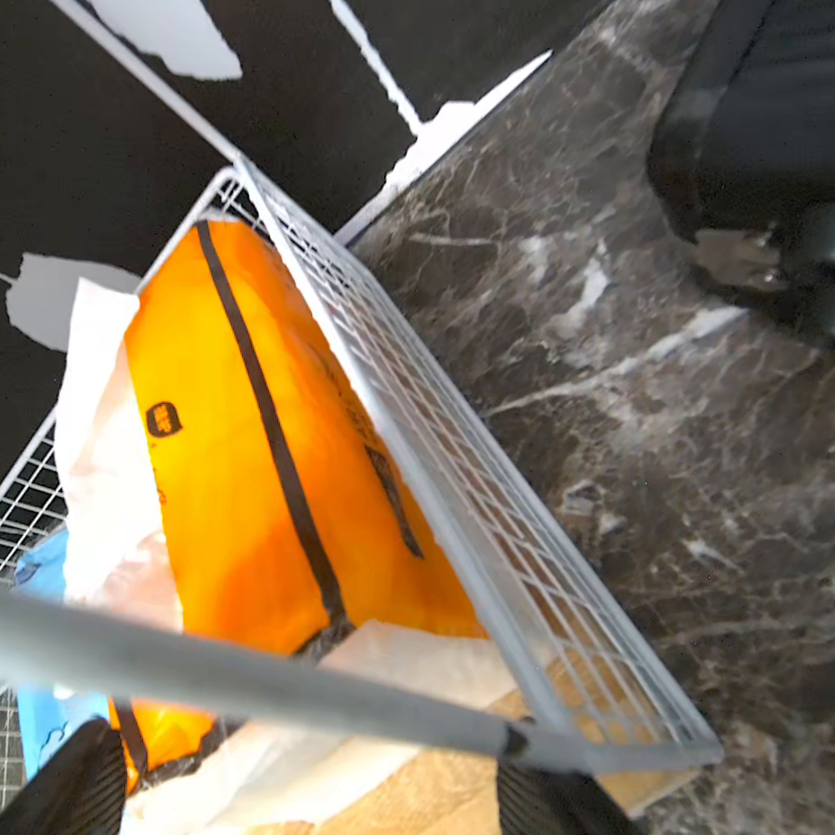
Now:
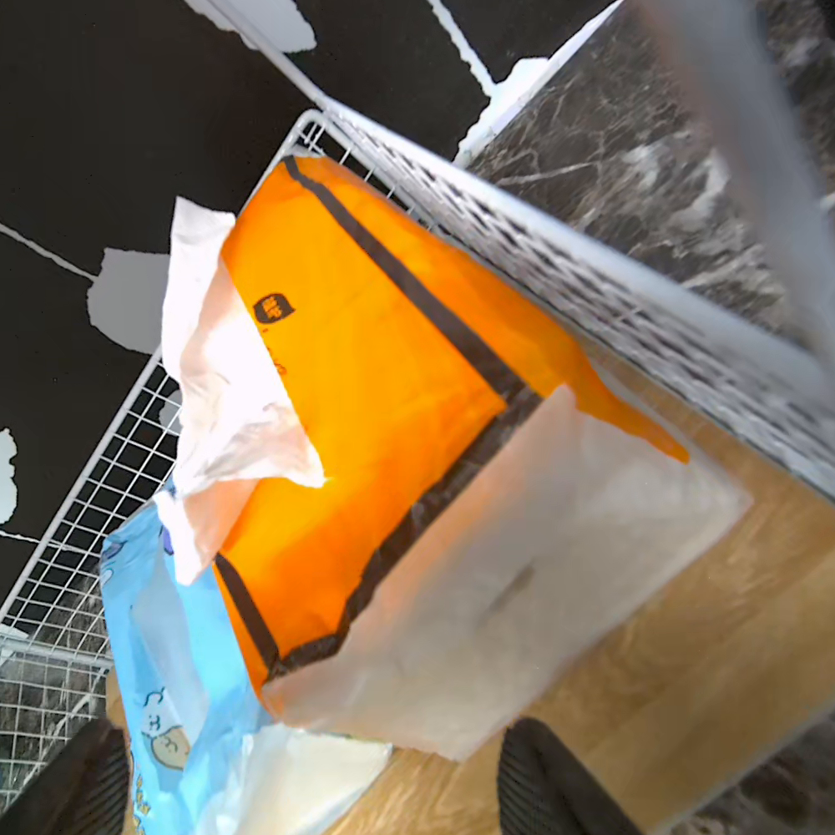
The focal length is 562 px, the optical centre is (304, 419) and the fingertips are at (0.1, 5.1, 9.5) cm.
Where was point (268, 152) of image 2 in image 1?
[187, 199]
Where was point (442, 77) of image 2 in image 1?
[370, 113]
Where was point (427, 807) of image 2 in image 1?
out of view
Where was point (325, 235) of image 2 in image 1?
[220, 346]
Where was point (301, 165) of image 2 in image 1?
[213, 234]
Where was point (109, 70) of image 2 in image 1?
[21, 86]
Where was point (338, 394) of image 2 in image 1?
[206, 544]
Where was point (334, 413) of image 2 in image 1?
[200, 564]
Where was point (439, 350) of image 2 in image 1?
[289, 538]
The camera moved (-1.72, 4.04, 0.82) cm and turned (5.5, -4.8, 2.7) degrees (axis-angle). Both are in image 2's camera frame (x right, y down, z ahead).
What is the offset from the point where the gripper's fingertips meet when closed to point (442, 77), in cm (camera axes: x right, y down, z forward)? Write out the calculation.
In image 1: (370, 113)
Lens distortion: small
Without the rotation = (370, 113) rotated by (-5.5, 4.8, -2.7) degrees = (401, 173)
Disparity in y = 173 - 77 = 96 px
Pixels from centre = 173 - 419 = -246 px
Depth = (focal length * move down - pixels from centre * move ahead) / disparity = (562 * 4.04 - (-246) * 0.82) / 96 = (2270.48 - (-201.72)) / 96 = 2472.2 / 96 = 25.8 cm
Right of the camera: about 6.4 cm
Down from the camera: about -14.7 cm
From the fingertips = (right, down, depth) - fingertips = (6.4, -14.7, 25.8) - (0.1, 5.1, 9.5) = (6.3, -19.8, 16.3) cm
Would closing now pinch that exact spot? no
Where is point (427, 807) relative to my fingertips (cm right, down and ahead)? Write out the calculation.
In image 1: out of view, so can't triangulate
Depth: about 15.1 cm
Right of the camera: about 3.3 cm
Down from the camera: about 9.7 cm
From the fingertips = (right, down, depth) - fingertips = (3.3, 9.7, 15.1) - (0.1, 5.1, 9.5) = (3.2, 4.6, 5.6) cm
Would closing now pinch that exact spot? no
